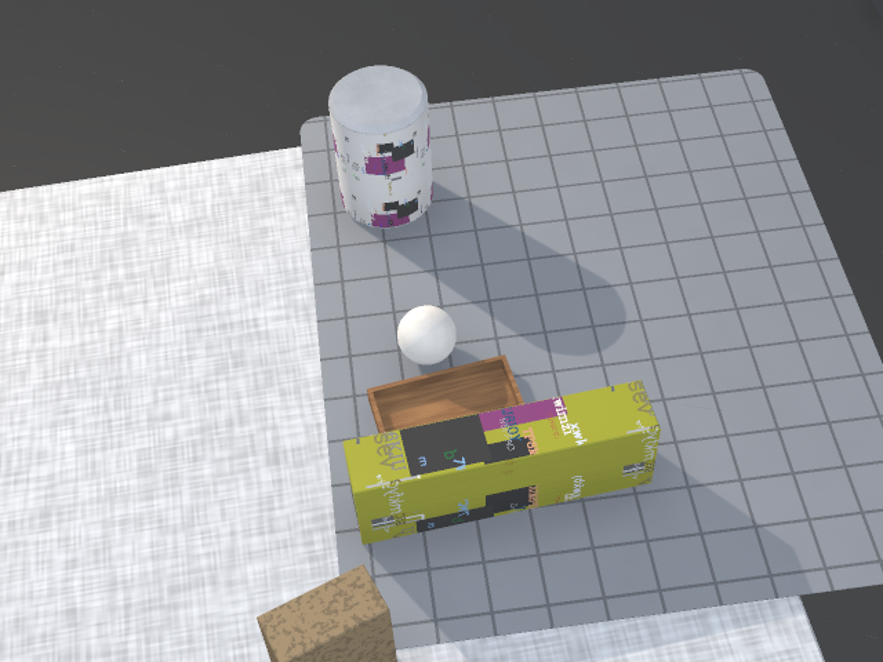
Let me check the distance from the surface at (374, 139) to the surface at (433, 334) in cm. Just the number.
15
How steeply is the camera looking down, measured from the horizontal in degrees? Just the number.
52
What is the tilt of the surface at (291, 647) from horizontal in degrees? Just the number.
1
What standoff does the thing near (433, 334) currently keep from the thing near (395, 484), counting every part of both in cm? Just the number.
8
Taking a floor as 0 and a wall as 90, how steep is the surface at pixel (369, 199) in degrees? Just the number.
90
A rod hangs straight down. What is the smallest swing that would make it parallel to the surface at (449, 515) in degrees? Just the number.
0
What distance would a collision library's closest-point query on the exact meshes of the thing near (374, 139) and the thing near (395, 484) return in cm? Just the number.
23
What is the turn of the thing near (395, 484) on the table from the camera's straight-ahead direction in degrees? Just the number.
80
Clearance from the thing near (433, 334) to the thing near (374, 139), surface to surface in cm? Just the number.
10
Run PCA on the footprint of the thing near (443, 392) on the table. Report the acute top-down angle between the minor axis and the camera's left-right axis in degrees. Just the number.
77
